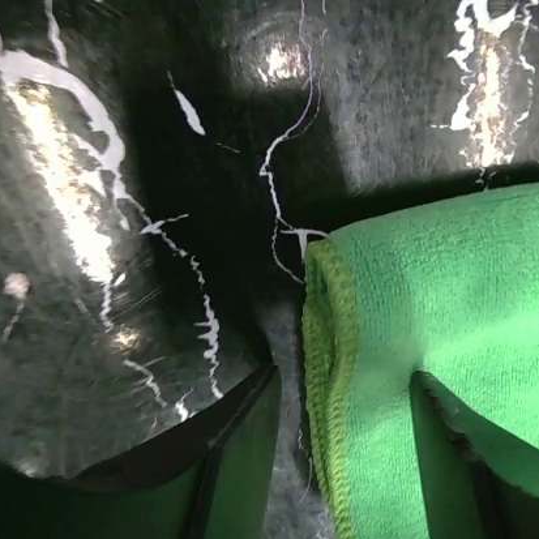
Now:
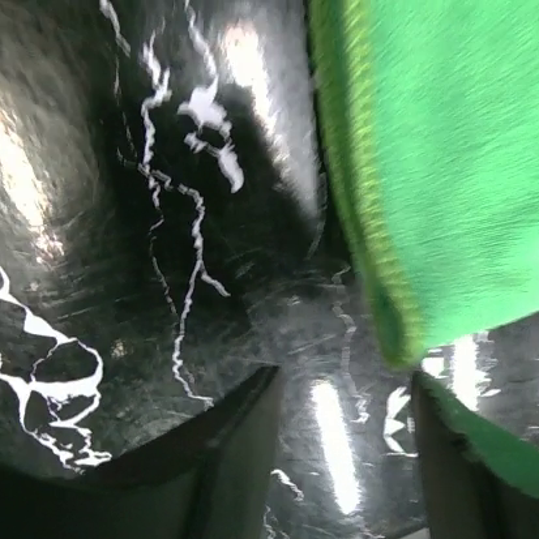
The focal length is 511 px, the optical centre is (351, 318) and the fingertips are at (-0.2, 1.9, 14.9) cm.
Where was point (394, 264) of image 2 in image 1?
out of view
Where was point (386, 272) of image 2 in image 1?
out of view
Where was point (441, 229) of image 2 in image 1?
[397, 520]
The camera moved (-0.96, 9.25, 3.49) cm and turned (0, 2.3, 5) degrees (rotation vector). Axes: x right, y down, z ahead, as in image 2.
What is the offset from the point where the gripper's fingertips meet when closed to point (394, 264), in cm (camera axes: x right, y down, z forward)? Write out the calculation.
Match in image 1: out of view, so can't triangulate
Estimated depth ≈ 13.4 cm
Right of the camera = (x - centre x) × depth / focal length = (394 - 351) × 13.4 / 511 = 1.1 cm
Down from the camera = (y - centre y) × depth / focal length = (264 - 318) × 13.4 / 511 = -1.4 cm
Offset = (right, down, depth) - fingertips = (1.1, -1.4, 13.4) - (-0.2, 1.9, 14.9) = (1.3, -3.3, -1.5) cm
Would closing now pinch that exact spot? no
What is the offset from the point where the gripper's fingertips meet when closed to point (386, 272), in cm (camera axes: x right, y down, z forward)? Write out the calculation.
Match in image 1: out of view, so can't triangulate
Estimated depth ≈ 13.4 cm
Right of the camera = (x - centre x) × depth / focal length = (386 - 351) × 13.4 / 511 = 0.9 cm
Down from the camera = (y - centre y) × depth / focal length = (272 - 318) × 13.4 / 511 = -1.2 cm
Offset = (right, down, depth) - fingertips = (0.9, -1.2, 13.4) - (-0.2, 1.9, 14.9) = (1.1, -3.1, -1.5) cm
Would closing now pinch that exact spot? no
